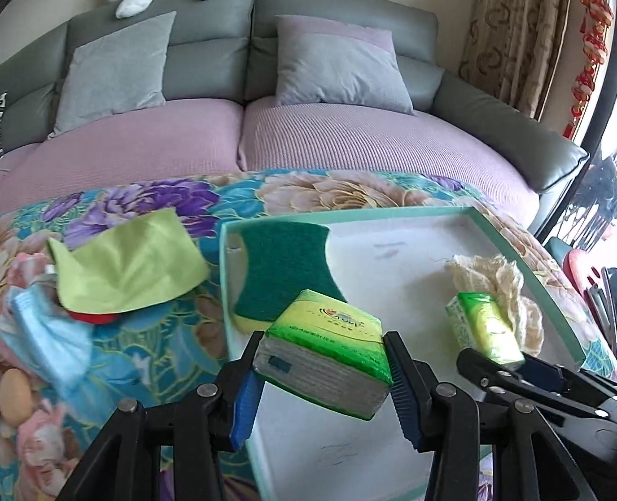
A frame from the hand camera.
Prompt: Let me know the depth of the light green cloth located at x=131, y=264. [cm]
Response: About 19.7cm.

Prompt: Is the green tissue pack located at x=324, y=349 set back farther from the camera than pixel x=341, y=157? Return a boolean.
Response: False

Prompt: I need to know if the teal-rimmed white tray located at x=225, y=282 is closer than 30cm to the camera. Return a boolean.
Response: True

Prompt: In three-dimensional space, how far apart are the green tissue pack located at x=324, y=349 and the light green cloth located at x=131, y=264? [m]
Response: 0.189m

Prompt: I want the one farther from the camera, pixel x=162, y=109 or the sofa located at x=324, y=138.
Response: Pixel x=162, y=109 is the farther one.

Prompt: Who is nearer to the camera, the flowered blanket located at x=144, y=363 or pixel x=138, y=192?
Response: Going with the flowered blanket located at x=144, y=363.

